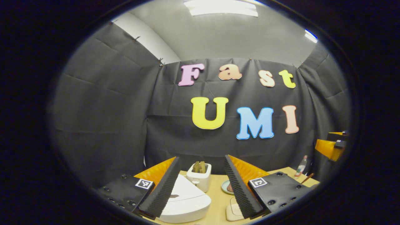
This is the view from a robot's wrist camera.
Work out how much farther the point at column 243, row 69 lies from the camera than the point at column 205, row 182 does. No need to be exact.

roughly 46 cm

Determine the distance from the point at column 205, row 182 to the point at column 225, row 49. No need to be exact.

roughly 289 cm

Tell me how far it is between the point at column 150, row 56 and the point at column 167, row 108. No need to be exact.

roughly 91 cm

